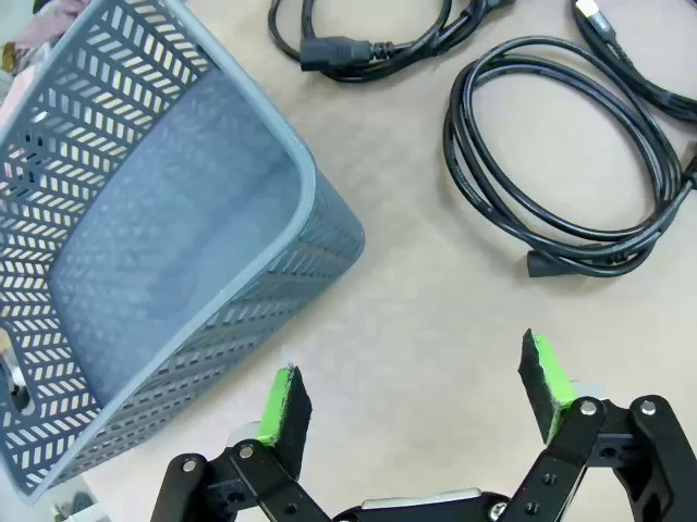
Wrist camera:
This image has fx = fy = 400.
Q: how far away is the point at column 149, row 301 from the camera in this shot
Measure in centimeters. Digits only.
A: 28.5
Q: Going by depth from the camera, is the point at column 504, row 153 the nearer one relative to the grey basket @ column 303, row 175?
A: no
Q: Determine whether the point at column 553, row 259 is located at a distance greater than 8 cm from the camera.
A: yes
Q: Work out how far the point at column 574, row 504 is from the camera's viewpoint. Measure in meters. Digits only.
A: 0.199
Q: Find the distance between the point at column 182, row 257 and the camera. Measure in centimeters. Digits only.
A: 27.8
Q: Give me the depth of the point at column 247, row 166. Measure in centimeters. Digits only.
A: 26.8
